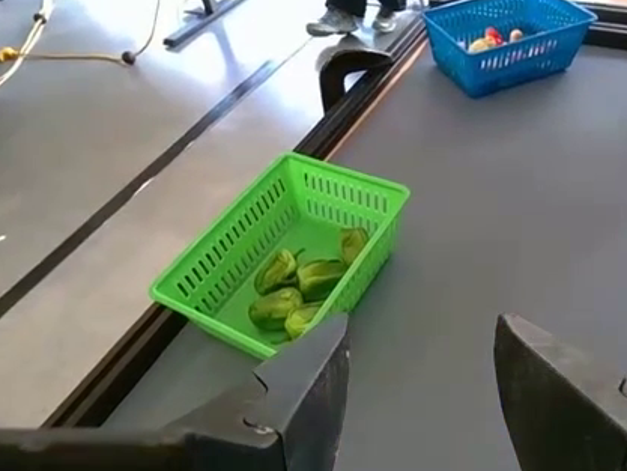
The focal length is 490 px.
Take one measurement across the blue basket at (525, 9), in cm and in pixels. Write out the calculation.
True size ≈ 16.8 cm
Opposite edges: (435, 58), (595, 15)
Apparent size = √((595 - 435)² + (58 - 15)²) = 166 px
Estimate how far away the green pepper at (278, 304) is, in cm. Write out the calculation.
True size ≈ 3.5 cm
Opposite edges: (258, 325), (294, 289)
Apparent size = √((294 - 258)² + (325 - 289)²) = 51 px
Distance from the camera = focal length · true size / apparent size = 490 · 3.5 / 51 = 33.6 cm
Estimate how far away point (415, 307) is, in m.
0.35
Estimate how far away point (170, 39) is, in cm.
266.8
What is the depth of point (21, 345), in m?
1.44
